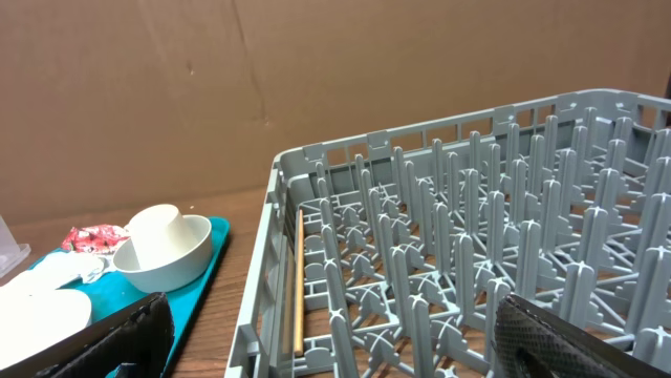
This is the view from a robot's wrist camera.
how far apart point [17, 56] and point [521, 294]
A. 1134 mm
B. 793 mm
B
Between point [310, 307] and point [26, 75], how far is it?
A. 362 mm
B. 627 mm
B
point [536, 169] further from lens than point [310, 307]
A. No
B. Yes
B
How far back from the lens is point [204, 342]?
A. 190 mm
B. 331 mm
B
From this vantage point, how far off is point [463, 59]?
A. 57 mm
B. 121 mm
C. 257 mm
D. 547 mm
D
the depth at point [521, 294]?
A. 191 mm
B. 128 mm
C. 284 mm
D. 424 mm
C
Find the depth of point [17, 56].
A. 1169 mm
B. 557 mm
B
what is distance of point [26, 75] to the camera
A. 570 mm
B. 282 mm
C. 1152 mm
A
